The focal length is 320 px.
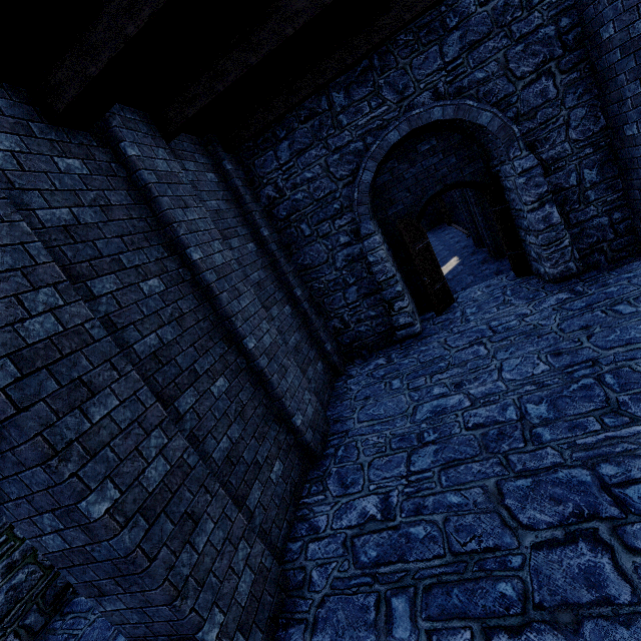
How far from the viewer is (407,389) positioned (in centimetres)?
602

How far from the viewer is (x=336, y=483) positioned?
15.6ft

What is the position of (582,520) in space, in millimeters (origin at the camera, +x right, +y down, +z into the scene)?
(2333, 1780, 2855)

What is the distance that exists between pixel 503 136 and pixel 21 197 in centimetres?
722

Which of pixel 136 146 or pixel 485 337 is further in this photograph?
pixel 485 337

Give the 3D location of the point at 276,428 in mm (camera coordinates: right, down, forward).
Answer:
(-674, 1667, 4961)

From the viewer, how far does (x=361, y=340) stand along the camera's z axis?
8.15 metres

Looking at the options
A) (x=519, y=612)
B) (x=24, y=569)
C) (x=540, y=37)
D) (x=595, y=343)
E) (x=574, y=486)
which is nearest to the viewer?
(x=519, y=612)

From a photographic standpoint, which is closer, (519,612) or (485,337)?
(519,612)

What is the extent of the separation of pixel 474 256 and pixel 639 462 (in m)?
9.30

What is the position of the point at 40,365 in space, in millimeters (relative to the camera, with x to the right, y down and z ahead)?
(-2061, 328, 2359)

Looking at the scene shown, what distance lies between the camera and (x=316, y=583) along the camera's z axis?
3525 millimetres

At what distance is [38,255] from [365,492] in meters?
4.42

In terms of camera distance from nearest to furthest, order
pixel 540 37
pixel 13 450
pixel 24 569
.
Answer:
pixel 13 450, pixel 24 569, pixel 540 37

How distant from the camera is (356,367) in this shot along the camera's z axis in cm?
796

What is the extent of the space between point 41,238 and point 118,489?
2313mm

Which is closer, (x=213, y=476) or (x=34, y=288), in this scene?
(x=34, y=288)

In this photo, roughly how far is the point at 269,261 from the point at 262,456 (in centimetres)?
416

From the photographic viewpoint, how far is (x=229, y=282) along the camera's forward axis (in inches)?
197

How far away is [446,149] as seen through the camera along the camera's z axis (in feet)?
24.2

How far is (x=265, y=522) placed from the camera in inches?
158

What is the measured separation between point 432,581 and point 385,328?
17.8 ft

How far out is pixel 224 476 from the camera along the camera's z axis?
146 inches
